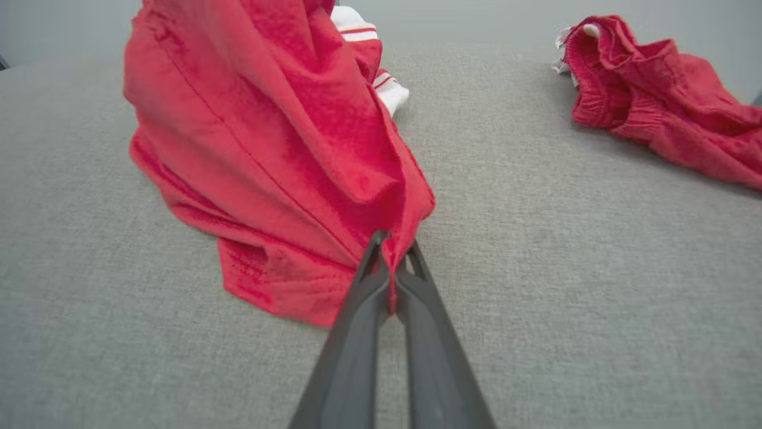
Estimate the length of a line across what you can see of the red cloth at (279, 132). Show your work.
Real size ≈ 17.3 cm
Endpoints: (172, 210), (379, 61)
Size in the image = √((379 - 172)² + (210 - 61)²) = 255 px
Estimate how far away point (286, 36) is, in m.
0.127
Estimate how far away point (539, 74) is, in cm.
27.7
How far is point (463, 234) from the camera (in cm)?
15.7
